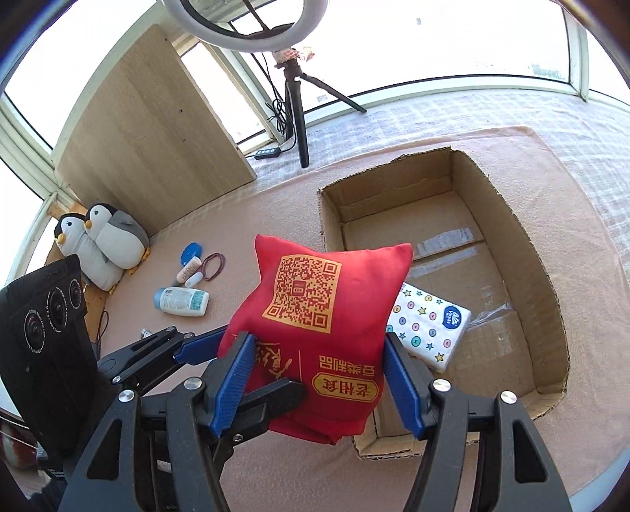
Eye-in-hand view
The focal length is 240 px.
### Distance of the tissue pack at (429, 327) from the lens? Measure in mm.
approximately 174 mm

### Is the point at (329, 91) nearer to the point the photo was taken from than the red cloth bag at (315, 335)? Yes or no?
no

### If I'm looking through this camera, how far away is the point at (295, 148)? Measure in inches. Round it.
approximately 18 in

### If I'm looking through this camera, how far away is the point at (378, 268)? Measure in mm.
approximately 106 mm

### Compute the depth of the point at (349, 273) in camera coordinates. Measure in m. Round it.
approximately 0.10 m

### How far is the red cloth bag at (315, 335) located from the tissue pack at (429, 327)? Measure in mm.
approximately 118 mm

